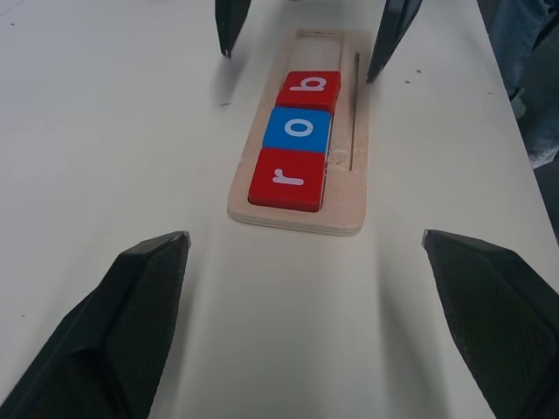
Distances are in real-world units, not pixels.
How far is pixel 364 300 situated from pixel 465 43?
0.638ft

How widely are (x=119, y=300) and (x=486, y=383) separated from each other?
0.257 feet

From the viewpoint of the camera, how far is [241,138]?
17.6 cm

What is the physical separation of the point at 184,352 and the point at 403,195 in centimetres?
10.8

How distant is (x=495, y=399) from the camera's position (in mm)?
71

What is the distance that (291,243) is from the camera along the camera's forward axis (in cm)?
13.9

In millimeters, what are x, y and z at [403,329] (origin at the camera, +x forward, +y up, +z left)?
(118, -41, -43)

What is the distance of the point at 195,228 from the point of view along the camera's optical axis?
14.4 centimetres

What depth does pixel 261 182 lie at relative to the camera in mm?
145

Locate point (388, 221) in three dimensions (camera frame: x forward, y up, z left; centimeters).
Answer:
(14.3, -0.4, -4.5)

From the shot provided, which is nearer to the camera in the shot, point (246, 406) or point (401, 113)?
point (246, 406)

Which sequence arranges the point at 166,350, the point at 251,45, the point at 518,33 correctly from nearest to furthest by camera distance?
the point at 166,350 < the point at 251,45 < the point at 518,33

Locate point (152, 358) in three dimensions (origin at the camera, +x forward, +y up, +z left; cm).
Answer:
(7.4, -3.2, 2.8)

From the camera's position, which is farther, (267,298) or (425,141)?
(425,141)

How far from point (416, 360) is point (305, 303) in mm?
41

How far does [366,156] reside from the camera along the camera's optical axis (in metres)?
0.158

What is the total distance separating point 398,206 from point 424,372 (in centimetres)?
6.6

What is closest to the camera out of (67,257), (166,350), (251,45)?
(166,350)

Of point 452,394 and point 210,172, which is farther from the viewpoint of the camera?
point 210,172

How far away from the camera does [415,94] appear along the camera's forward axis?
0.633 feet

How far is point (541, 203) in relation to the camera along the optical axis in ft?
0.482

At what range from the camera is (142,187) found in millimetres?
159

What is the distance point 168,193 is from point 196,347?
0.071 m
